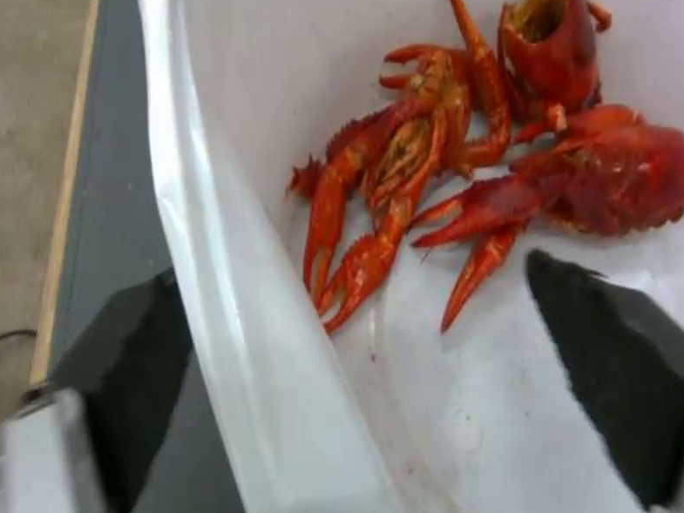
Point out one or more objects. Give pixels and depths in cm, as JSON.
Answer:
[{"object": "crayfish scraps", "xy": [497, 146], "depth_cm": 15.4}]

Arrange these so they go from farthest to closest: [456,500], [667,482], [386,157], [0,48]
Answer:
1. [0,48]
2. [386,157]
3. [456,500]
4. [667,482]

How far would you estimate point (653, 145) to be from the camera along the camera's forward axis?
0.14m

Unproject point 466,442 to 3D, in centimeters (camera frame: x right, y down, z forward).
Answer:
(4.1, 4.6, 13.7)

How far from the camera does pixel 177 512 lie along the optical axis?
11.4 centimetres

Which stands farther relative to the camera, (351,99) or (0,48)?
(0,48)

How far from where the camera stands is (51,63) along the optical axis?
1.05m

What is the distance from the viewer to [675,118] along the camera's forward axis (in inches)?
6.23

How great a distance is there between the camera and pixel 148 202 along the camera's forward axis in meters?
0.15

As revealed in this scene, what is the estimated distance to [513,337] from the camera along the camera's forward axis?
15.1 centimetres

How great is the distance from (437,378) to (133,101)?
0.446ft

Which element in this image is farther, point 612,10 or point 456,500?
point 612,10

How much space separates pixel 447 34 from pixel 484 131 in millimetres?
33

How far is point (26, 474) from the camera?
63 millimetres

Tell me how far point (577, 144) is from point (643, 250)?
4.8 centimetres

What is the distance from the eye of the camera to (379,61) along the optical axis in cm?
16.6

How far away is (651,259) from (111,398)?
7.00 inches

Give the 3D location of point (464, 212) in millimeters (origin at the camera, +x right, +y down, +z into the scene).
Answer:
(42, -11, 144)
